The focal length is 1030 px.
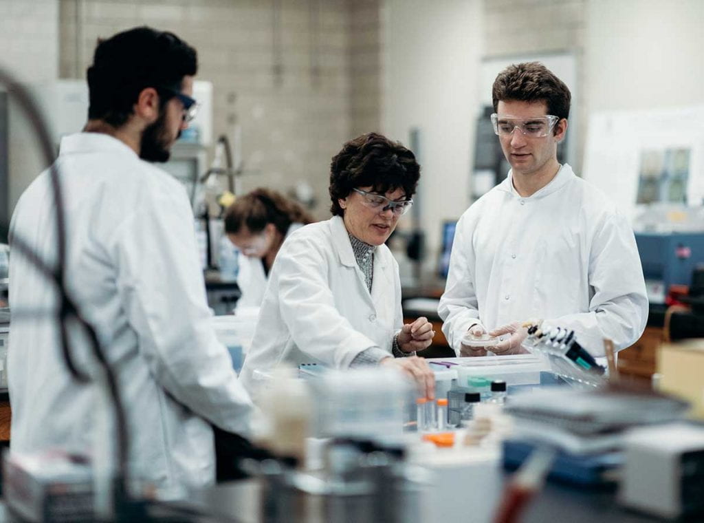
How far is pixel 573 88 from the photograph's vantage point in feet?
20.9

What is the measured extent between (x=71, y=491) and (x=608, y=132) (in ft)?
17.2

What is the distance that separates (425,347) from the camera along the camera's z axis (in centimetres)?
270

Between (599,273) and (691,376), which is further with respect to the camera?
(599,273)

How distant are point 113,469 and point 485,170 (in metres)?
5.55

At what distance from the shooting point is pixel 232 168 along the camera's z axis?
6.60 meters

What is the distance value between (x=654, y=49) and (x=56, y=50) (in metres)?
4.03

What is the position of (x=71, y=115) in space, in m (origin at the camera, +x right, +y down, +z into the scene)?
(-1.76, -0.91, 6.45)

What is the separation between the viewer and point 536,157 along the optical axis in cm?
290

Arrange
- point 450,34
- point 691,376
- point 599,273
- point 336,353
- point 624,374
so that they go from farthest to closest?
point 450,34 > point 624,374 > point 599,273 > point 336,353 > point 691,376

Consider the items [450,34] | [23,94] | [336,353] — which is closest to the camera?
[23,94]

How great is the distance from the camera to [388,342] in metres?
2.74

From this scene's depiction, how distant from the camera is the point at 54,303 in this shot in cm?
188

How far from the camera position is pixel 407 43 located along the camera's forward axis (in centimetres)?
770

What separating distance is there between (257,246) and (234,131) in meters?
3.51

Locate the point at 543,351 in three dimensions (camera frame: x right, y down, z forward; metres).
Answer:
(0.48, 0.23, 2.59)

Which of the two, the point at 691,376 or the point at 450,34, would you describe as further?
the point at 450,34

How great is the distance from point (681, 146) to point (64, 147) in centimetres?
450

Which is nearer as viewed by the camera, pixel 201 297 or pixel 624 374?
pixel 201 297

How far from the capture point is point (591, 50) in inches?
251

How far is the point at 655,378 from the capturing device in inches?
88.4

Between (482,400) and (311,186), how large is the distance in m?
5.95

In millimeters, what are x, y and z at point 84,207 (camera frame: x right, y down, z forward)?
(-490, -99, 1879)
